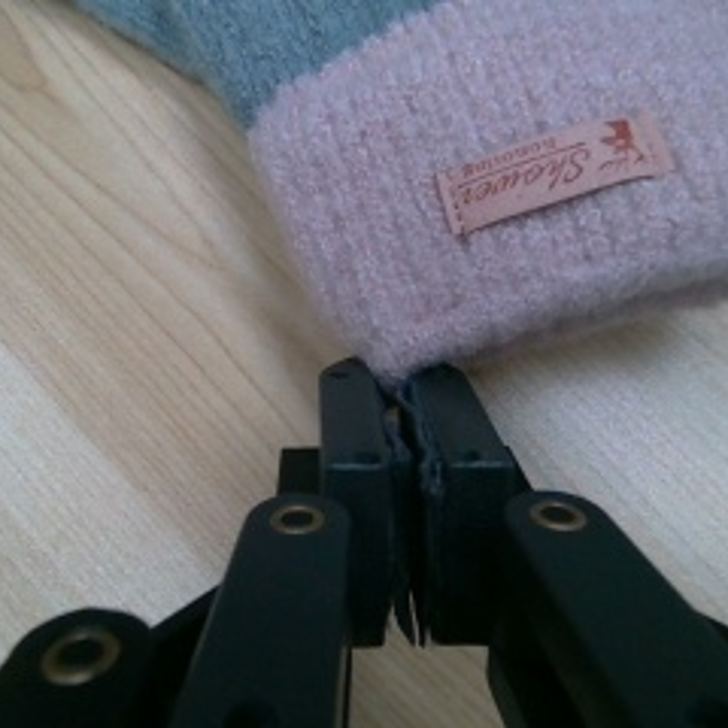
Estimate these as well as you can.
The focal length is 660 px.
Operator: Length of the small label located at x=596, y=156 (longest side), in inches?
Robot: 1.3
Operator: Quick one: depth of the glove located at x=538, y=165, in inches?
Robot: 3.8
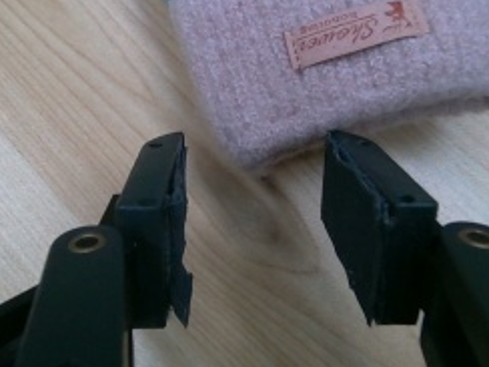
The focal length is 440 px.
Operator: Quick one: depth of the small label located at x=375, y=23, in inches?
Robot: 3.9
